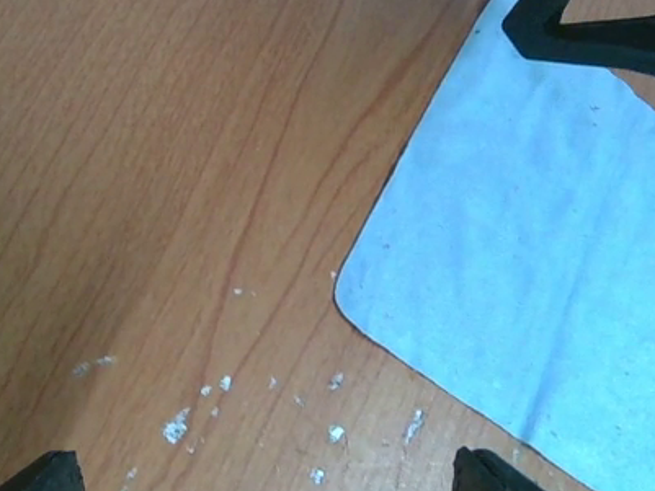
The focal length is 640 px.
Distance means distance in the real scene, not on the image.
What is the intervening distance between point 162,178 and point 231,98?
0.032 m

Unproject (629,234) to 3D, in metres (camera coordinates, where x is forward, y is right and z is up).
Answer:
(0.236, 0.105, 0.004)

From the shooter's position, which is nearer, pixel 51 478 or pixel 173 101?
pixel 51 478

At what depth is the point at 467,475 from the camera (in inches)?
3.64

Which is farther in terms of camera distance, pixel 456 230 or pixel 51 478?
pixel 456 230

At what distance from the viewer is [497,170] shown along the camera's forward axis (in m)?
0.216

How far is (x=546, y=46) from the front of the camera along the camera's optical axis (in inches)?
7.85

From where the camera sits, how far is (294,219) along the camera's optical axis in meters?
0.181

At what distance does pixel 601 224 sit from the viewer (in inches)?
9.10

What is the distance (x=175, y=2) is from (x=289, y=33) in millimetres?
35

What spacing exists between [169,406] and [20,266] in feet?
0.164

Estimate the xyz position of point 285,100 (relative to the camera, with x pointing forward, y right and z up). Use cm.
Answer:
(18.7, -1.3, 4.2)

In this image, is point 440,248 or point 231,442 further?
point 440,248

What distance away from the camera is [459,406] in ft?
0.630

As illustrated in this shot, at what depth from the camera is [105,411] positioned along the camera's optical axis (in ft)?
0.488

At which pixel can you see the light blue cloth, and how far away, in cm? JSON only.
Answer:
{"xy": [559, 287], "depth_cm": 21.7}

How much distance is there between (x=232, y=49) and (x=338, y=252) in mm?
66

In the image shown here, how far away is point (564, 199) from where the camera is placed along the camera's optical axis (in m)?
0.226
